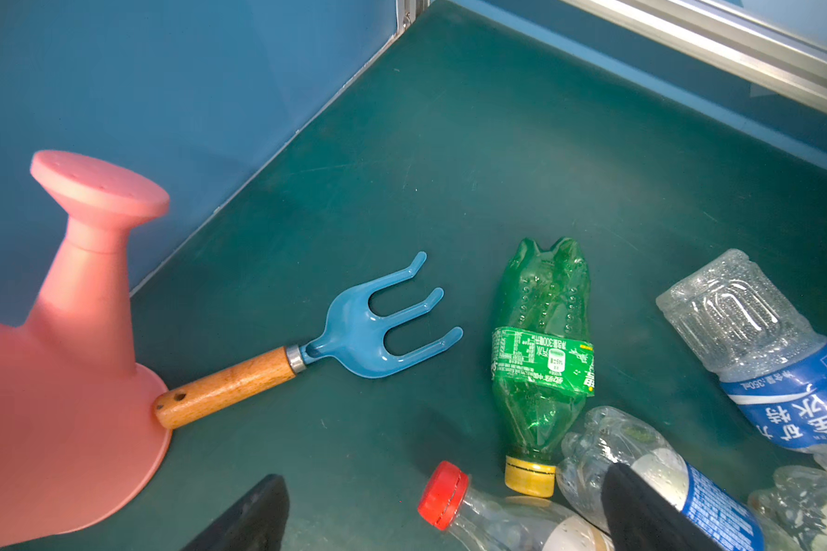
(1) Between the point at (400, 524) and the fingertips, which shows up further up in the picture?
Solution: the fingertips
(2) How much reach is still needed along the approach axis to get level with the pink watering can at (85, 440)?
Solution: 4.9 centimetres
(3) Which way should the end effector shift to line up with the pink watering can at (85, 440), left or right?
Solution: left
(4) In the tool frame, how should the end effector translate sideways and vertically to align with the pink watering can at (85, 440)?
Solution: 17.3 centimetres to the left and 3.6 centimetres down
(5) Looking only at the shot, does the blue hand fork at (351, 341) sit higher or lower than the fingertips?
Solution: higher
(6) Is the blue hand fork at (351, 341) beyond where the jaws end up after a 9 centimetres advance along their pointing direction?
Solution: yes
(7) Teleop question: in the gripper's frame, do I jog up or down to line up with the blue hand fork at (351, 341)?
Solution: down
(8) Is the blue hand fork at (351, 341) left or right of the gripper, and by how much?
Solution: 6.2 centimetres to the left
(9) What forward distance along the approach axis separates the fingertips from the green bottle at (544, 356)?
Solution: 10.3 centimetres
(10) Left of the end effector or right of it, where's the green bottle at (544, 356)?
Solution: right
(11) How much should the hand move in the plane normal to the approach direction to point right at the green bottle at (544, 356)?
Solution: 6.8 centimetres to the right and 3.1 centimetres down
